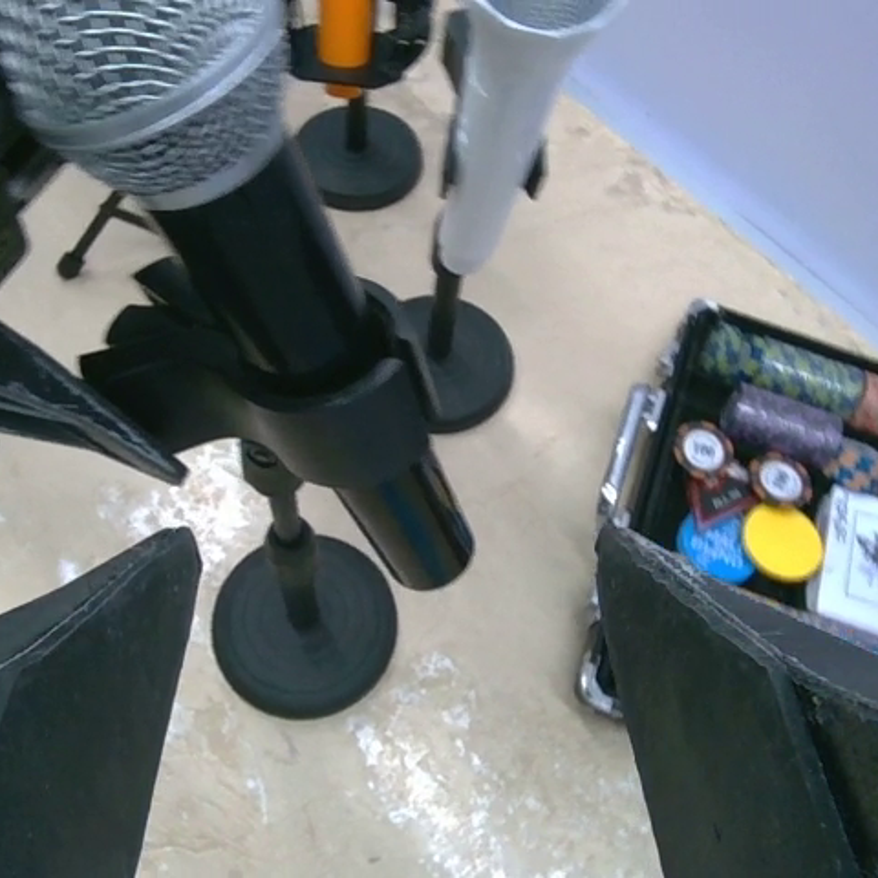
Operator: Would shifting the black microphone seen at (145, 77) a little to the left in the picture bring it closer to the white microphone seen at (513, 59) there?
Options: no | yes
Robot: no
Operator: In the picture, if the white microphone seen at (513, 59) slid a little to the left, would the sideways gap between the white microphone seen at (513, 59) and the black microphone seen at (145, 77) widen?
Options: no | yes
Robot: no
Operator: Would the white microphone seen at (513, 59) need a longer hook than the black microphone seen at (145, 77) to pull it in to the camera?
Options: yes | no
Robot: yes
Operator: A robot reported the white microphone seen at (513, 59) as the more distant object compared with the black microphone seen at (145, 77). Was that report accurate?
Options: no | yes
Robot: yes
